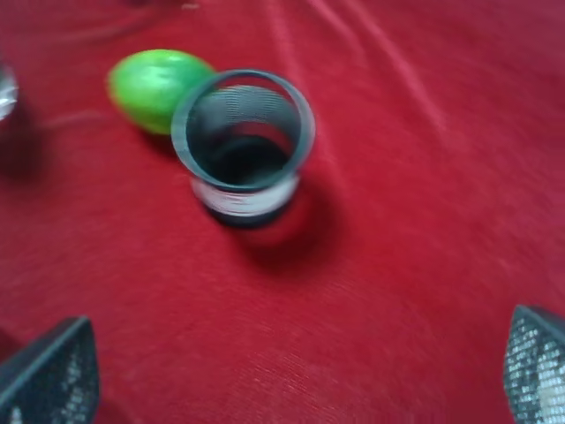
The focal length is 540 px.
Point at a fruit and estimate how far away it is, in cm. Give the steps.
Location: (150, 81)
Endpoints: (128, 117), (177, 51)
Size in the image = sqrt((177 - 128)^2 + (117 - 51)^2) = 82 px
Real size ≈ 6.3 cm
Distance from the camera = focal length * real size / size in the image = 540 * 6.3 / 82 = 41.5 cm
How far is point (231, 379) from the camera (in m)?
0.395
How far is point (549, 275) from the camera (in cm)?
43.3
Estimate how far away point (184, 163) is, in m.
0.343
